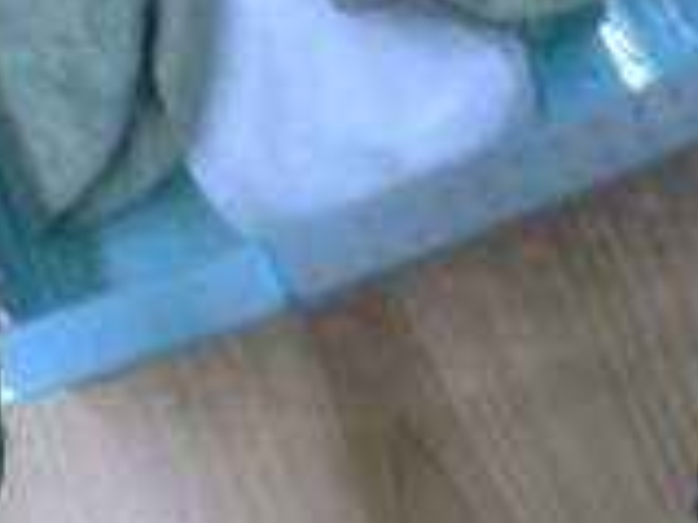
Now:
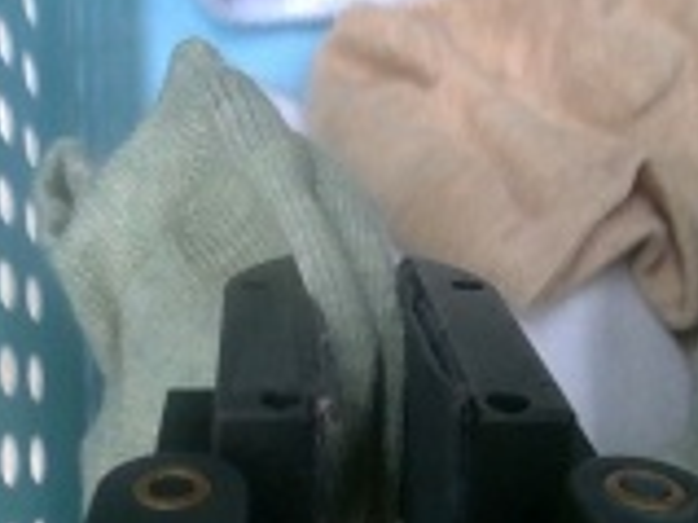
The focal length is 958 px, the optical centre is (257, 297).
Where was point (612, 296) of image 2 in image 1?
out of view
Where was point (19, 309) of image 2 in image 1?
out of view
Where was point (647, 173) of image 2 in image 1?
out of view
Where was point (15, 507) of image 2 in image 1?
out of view
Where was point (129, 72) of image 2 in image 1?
out of view
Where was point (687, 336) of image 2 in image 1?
out of view
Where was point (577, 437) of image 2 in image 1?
on the gripper
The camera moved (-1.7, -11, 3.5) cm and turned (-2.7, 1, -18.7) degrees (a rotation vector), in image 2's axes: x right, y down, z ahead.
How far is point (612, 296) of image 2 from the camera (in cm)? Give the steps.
Match in image 1: out of view, so can't triangulate
Depth ~ 18.0 cm
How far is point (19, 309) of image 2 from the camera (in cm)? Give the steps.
Match in image 1: out of view, so can't triangulate
Depth ~ 17.0 cm
